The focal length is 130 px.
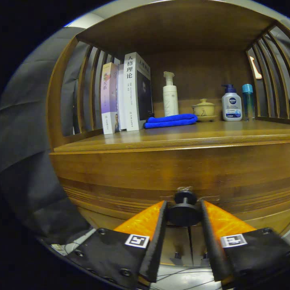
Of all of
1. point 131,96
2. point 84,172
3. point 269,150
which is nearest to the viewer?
point 269,150

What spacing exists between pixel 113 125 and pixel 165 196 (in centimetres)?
26.4

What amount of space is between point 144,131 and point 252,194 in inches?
9.50

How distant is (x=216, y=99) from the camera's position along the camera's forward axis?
40.2cm

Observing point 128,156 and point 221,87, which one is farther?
point 221,87

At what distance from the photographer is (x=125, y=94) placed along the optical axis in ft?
1.064

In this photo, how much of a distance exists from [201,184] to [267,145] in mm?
84

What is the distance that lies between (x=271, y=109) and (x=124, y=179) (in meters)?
0.449

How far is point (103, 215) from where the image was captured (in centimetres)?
18.6

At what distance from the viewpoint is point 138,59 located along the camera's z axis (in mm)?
316

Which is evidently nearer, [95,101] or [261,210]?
[261,210]

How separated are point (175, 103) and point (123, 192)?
318 millimetres

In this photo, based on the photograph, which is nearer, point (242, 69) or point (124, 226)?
point (124, 226)

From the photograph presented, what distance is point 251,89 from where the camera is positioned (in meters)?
0.273

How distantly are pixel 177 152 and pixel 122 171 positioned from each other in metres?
0.069

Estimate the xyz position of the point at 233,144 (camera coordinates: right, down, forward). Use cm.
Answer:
(8.2, -0.1, 10.3)

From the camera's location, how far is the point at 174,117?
0.321 metres

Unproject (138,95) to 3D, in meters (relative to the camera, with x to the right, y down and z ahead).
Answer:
(-0.026, -0.152, 0.338)

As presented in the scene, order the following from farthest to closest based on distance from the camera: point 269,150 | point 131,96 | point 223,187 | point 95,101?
point 95,101 → point 131,96 → point 223,187 → point 269,150

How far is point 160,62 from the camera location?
434 millimetres

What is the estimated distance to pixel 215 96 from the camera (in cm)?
40.1

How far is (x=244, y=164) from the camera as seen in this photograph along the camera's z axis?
0.328 ft

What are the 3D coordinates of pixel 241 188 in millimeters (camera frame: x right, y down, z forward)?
(99, 55, 105)
